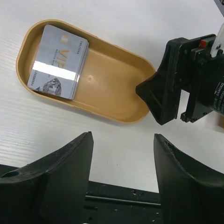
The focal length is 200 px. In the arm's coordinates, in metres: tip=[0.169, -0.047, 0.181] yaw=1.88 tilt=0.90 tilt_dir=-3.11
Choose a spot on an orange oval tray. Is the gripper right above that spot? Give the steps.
Orange oval tray: pixel (116, 96)
Spot straight below the gripper: (91, 120)
Error right in the picture ≈ 0.040 m
Error up in the picture ≈ 0.040 m
Picture right, in the arm's axes = (cos(yaw), sin(yaw)) = (cos(1.88), sin(1.88)) = (-0.304, 0.953)
Picture up, in the arm's axes = (-sin(yaw), cos(yaw)) = (-0.953, -0.304)
Move = error right · picture right + error up · picture up = 0.040 · (-0.304, 0.953) + 0.040 · (-0.953, -0.304) = (-0.050, 0.026) m
New position = tip + move = (0.169, -0.047) + (-0.050, 0.026) = (0.119, -0.021) m
Distance to move = √((-0.050)² + 0.026²) = 0.056 m
Lined up (within 0.02 m)? 0.056 ≥ 0.02, so no
